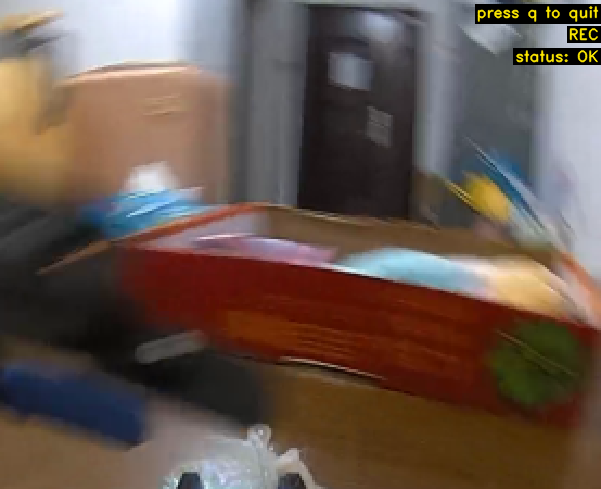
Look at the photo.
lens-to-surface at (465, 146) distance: 3.02 m
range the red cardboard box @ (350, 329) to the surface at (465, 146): 2.92 m
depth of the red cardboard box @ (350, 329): 0.33 m
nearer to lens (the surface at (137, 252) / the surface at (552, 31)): The surface at (137, 252)
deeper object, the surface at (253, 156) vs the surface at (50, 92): The surface at (253, 156)
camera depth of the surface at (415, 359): 0.32 m
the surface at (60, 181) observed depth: 0.64 m
